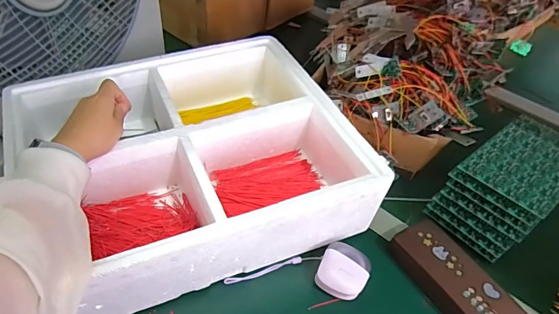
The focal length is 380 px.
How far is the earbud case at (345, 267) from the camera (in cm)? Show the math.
Endpoints: (355, 248), (331, 296)
True span ≈ 6.4 cm
Span in the image = √((355 − 331)² + (296 − 248)²) = 54 px
Depth = focal length × true span / span in the image = 380 × 6.4 / 54 = 45.0 cm
